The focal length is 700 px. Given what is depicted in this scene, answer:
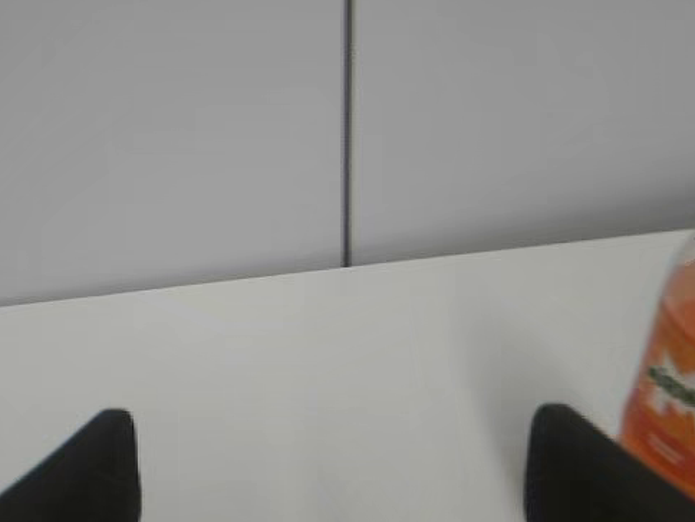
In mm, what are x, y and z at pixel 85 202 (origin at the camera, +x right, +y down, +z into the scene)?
(-182, -41, 484)

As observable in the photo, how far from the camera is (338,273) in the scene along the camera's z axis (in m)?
0.51

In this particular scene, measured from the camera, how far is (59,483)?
8.7 centimetres

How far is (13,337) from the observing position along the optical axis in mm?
466

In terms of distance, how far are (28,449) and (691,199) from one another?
0.51 metres

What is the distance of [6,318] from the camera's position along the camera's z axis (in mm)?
482

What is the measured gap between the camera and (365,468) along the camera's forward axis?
371 millimetres

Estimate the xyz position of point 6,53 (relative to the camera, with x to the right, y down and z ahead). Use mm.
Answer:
(-207, -126, 422)

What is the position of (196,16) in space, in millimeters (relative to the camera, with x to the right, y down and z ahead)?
(-93, -150, 429)

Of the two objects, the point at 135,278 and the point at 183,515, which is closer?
the point at 183,515

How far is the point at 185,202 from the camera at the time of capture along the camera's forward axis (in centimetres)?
49.8

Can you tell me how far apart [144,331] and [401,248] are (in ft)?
0.68

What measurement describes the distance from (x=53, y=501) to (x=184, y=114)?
0.41 m

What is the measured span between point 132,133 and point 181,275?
0.12 metres

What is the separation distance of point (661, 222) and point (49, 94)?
47.2cm

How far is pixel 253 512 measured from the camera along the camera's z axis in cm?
35.1

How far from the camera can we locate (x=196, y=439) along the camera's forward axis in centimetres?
39.0

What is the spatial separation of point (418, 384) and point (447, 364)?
2.5 cm

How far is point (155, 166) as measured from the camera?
0.48 m

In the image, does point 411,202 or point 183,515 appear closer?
point 183,515
